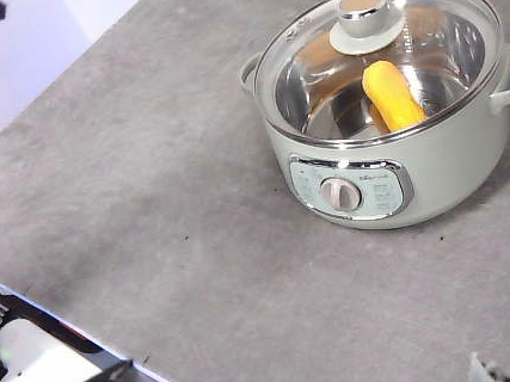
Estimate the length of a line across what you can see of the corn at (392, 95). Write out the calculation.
Real size ≈ 4.0 cm
Endpoints: (374, 106), (409, 86)
Size in pixels = sqrt((409 - 374)^2 + (106 - 86)^2) = 40 px
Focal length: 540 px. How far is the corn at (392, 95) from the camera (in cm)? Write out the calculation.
Distance = focal length * real size / size in pixels = 540 * 4.0 / 40 = 54.0 cm
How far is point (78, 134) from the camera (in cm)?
81.2
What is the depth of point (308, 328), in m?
0.522
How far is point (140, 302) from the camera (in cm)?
59.8
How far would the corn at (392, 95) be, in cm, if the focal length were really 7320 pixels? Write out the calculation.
Distance = focal length * real size / size in pixels = 7320 * 4.0 / 40 = 732.0 cm
